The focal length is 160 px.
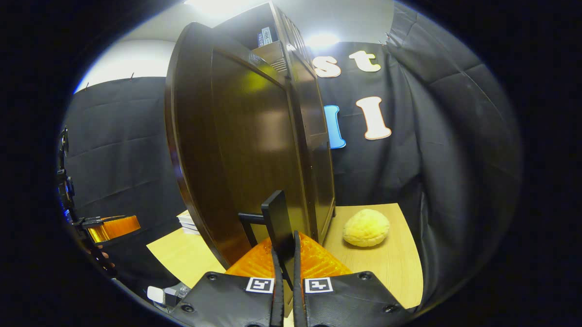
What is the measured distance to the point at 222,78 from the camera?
0.11 meters

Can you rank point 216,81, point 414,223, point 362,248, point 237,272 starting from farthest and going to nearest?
point 414,223 > point 362,248 > point 216,81 > point 237,272

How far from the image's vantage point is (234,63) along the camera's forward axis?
0.407 feet

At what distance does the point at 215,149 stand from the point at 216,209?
51 millimetres

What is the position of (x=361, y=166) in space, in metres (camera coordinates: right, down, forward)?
(0.451, 0.022, 0.925)

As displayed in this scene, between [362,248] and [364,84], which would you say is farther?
[364,84]

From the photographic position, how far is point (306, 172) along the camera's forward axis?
1.116 feet

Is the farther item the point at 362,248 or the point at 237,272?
the point at 362,248

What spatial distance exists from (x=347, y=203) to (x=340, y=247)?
54.9 cm

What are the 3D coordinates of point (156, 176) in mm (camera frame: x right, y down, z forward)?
(-1101, 109, 925)

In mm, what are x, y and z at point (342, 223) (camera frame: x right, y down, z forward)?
(243, 319, 660)

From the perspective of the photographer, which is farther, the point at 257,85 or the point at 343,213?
the point at 343,213

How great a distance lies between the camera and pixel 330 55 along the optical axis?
84.9 centimetres

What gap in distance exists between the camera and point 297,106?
30.9 cm

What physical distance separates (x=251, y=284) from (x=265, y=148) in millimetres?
160

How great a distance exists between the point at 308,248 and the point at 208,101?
150 millimetres

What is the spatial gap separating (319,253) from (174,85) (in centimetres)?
16.6

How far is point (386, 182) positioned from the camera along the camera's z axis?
868 mm

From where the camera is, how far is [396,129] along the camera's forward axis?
788 mm

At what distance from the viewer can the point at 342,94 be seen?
89.2 cm

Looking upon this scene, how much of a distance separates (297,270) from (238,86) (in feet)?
0.61

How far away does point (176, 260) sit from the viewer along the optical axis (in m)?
0.41

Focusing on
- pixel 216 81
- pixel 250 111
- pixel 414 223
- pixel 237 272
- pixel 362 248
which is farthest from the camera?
pixel 414 223
